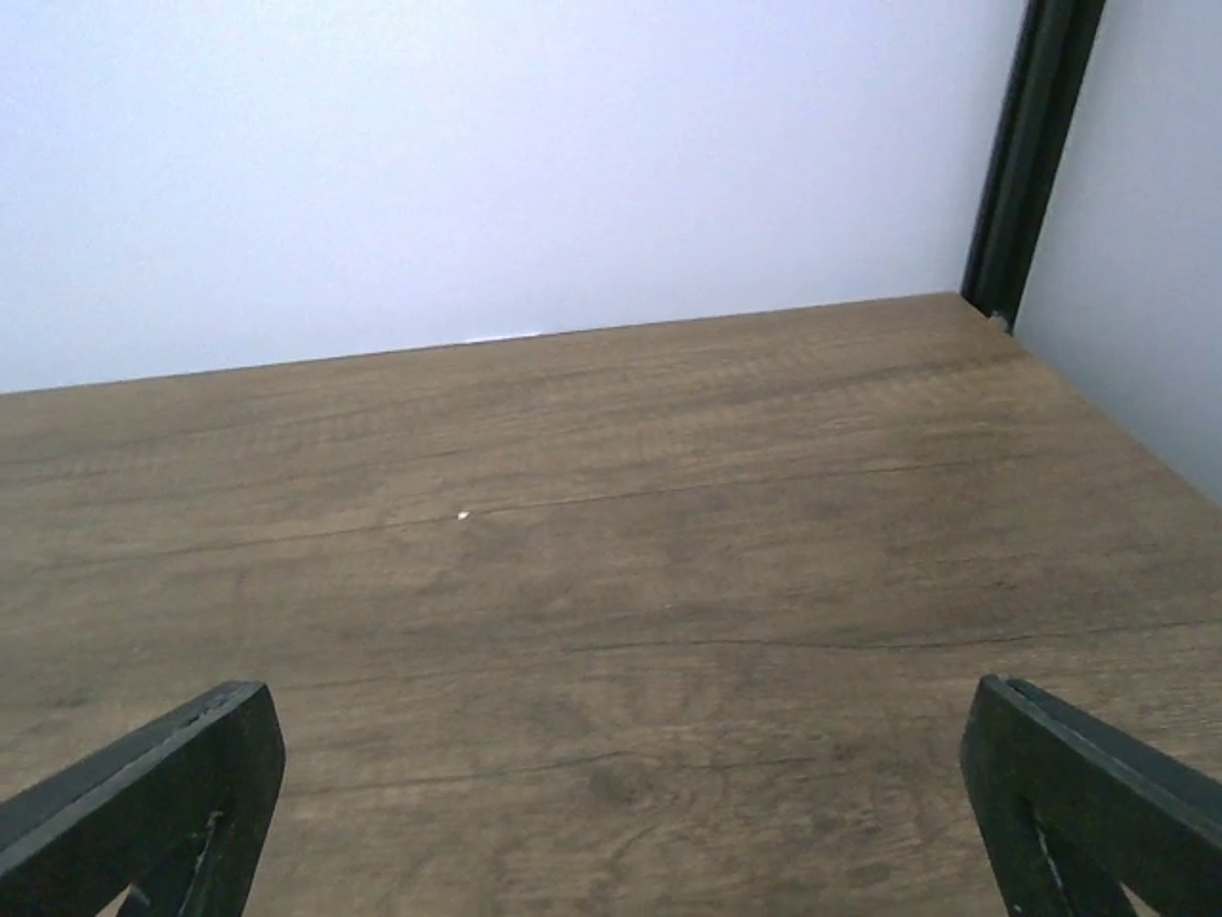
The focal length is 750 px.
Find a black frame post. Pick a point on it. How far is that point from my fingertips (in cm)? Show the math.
Where the fingertips would meet: at (619, 727), depth ~ 9.5 cm
Black frame post: at (1016, 176), depth ~ 44.7 cm
Ahead = object depth - fingertip depth = 44.7 - 9.5 = 35.2 cm
Right of the fingertips ~ 24.7 cm
Down from the fingertips ~ -20.5 cm
Total distance = sqrt(ahead**2 + right**2 + down**2) = sqrt(35.2**2 + 24.7**2 + (-20.5)**2) = 47.6 cm
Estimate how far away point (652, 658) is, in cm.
25.0
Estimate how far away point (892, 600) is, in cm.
26.5
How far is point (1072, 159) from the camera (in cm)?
42.2
